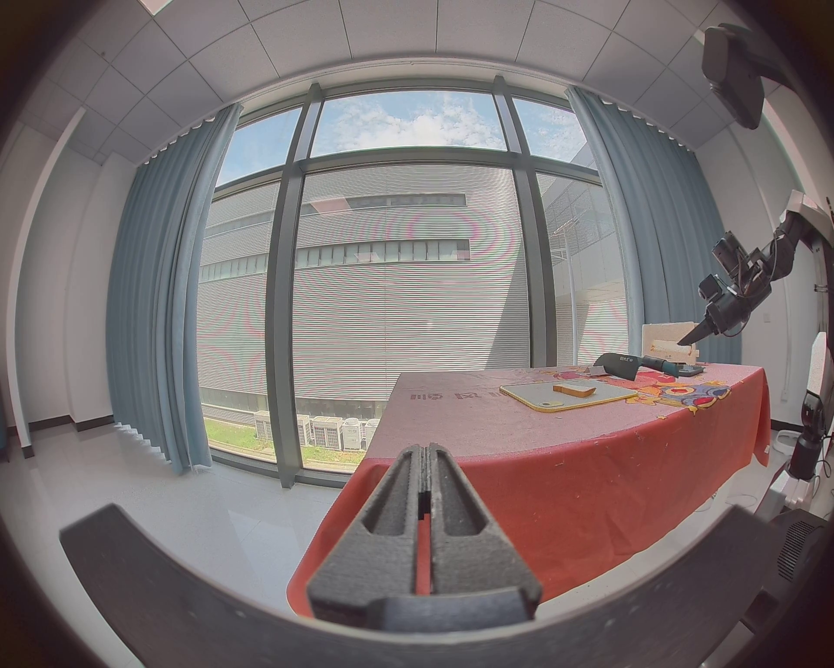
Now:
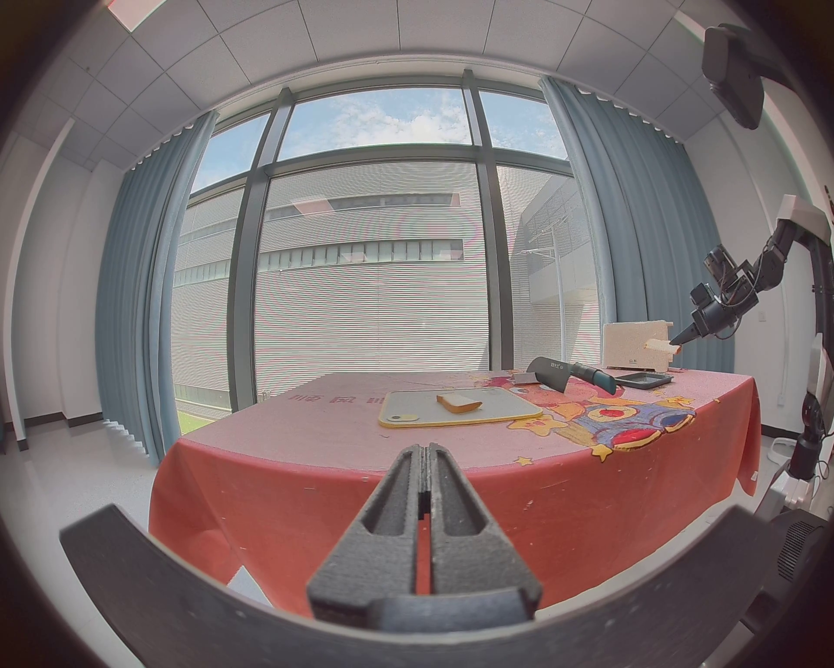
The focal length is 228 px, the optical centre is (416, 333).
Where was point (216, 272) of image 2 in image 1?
[241, 268]
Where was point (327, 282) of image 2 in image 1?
[372, 281]
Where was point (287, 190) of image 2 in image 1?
[319, 187]
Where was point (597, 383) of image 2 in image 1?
[664, 371]
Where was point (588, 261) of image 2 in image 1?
[615, 265]
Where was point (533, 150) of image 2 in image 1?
[564, 158]
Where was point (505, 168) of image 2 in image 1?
[540, 175]
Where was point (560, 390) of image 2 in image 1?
[631, 379]
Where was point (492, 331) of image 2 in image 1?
[535, 330]
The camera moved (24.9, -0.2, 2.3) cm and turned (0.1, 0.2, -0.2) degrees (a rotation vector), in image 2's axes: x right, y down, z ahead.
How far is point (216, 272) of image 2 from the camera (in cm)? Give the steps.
In image 1: (241, 268)
Lens distortion: too large to triangulate
Depth ≈ 117.5 cm
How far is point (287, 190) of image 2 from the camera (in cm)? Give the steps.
In image 1: (319, 187)
Lens distortion: too large to triangulate
Depth ≈ 120.4 cm
